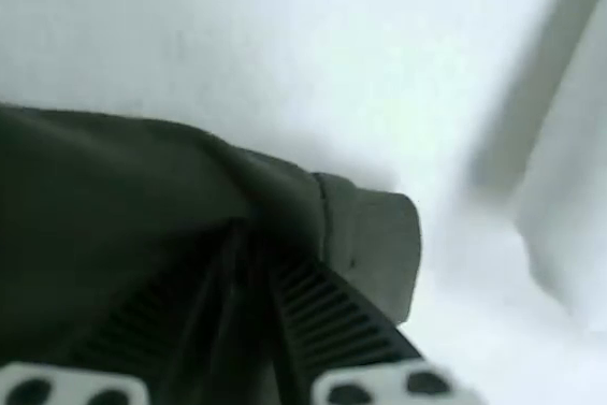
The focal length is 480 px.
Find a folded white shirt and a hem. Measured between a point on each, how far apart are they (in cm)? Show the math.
Folded white shirt: pixel (575, 201), depth ≈ 9.7 cm
Hem: pixel (365, 233), depth ≈ 11.6 cm
Offset in the image plane ≈ 3.9 cm
Depth offset = 11.6 − 9.7 = 1.9 cm
Distance = √(offset in the image plane² + depth offset²) = √(3.9² + 1.9²) = 4.3 cm
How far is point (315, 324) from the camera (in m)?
0.091
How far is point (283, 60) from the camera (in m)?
0.111
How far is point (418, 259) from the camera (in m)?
0.121
